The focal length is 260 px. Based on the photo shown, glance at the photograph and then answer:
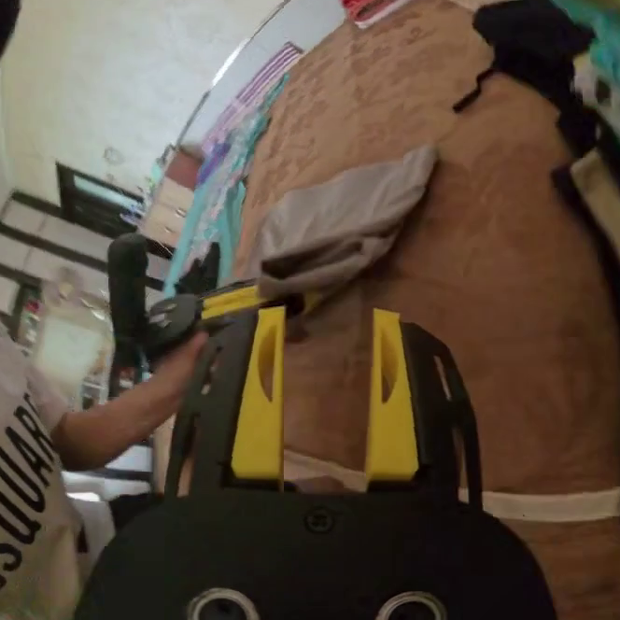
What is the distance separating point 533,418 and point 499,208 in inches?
9.13

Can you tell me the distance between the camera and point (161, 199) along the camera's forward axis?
2.58 metres

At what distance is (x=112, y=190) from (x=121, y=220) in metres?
0.68

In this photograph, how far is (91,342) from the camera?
331.2 centimetres

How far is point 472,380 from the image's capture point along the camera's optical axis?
228mm

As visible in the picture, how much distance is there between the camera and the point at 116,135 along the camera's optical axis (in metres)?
2.15

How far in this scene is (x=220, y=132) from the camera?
2.11 metres

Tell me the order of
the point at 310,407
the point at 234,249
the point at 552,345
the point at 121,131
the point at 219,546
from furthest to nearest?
the point at 121,131 > the point at 234,249 > the point at 310,407 > the point at 552,345 > the point at 219,546

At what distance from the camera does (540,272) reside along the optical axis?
7.91 inches

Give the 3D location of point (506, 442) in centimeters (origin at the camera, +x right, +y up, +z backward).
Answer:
(18.1, -12.0, -18.2)

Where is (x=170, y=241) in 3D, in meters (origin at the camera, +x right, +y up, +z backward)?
(-1.952, 0.968, -3.334)

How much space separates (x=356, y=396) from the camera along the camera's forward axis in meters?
0.33

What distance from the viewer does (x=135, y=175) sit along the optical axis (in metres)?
2.82

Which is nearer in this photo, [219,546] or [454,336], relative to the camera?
[219,546]

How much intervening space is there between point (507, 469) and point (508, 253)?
21.9 centimetres

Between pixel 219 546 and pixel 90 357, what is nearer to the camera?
pixel 219 546

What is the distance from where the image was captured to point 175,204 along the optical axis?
267.7 cm

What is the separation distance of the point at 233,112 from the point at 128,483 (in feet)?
18.18

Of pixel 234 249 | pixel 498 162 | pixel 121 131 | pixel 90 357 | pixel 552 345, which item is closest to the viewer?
pixel 552 345

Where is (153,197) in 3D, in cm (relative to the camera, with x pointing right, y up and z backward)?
(-177.5, 128.3, -254.6)

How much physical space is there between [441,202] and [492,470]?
1.073ft

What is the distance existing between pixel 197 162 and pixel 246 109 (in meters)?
0.96

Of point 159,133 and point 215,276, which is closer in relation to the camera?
point 215,276
